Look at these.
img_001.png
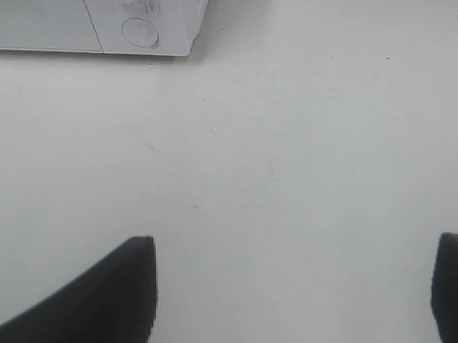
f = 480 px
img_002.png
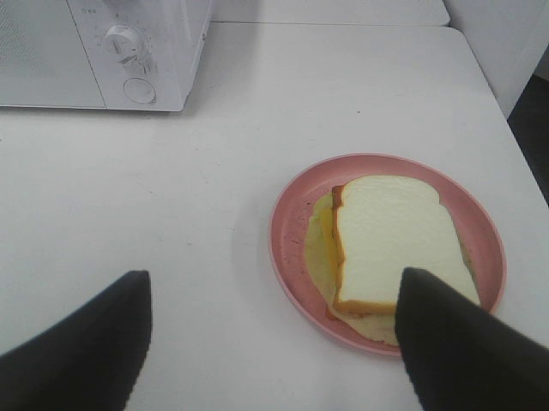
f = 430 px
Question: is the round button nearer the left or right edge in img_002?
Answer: Left.

